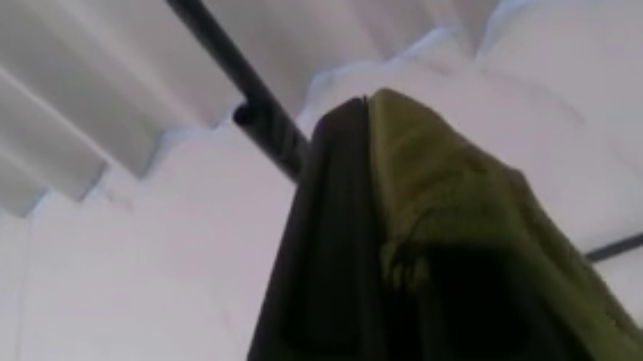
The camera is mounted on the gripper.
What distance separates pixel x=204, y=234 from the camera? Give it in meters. Roughly 1.55 meters.
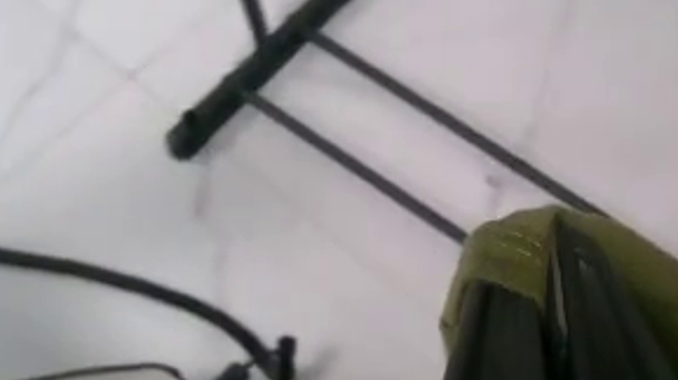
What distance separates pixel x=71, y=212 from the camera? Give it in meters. Roughly 1.14 meters.
